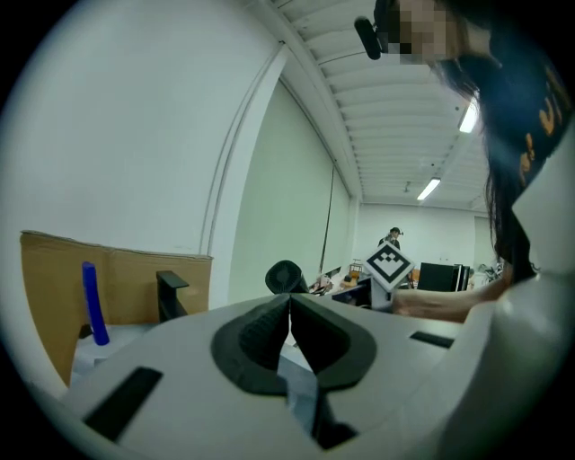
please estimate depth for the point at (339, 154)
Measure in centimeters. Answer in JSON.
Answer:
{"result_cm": 203.9}
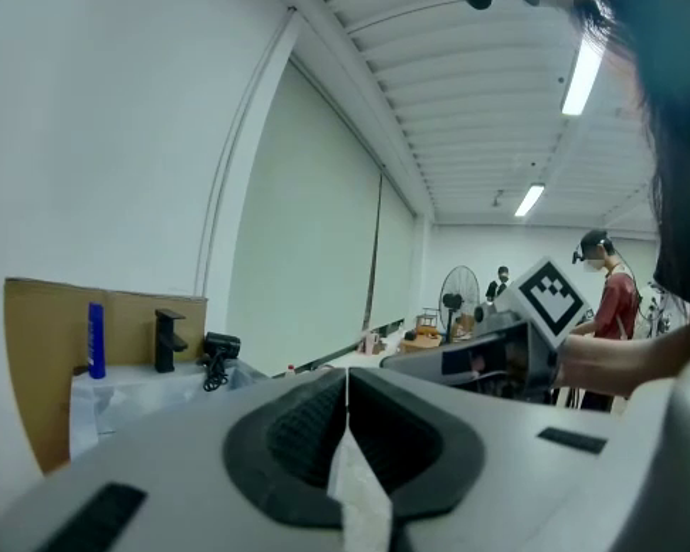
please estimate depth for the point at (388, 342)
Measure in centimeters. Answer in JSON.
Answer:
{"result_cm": 267.4}
